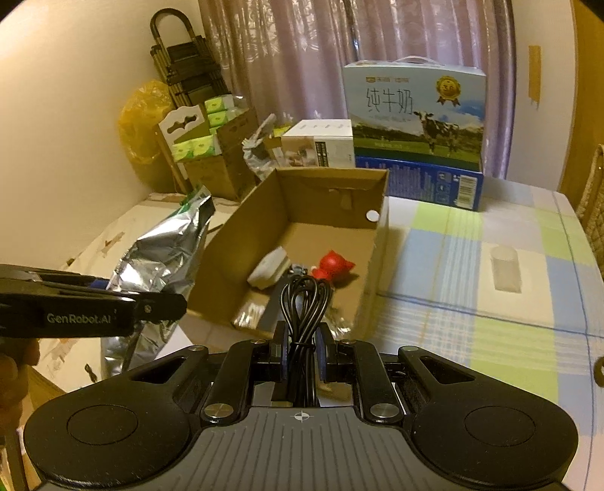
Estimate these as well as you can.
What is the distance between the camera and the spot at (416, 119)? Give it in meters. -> Maybe 0.450m.
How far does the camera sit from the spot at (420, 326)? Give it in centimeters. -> That's 35.8cm.
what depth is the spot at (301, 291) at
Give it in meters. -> I'd estimate 0.148m.
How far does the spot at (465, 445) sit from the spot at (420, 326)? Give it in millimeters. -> It comes to 350mm.
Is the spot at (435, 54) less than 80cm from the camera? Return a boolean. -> false
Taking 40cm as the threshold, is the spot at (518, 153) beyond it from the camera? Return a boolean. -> true
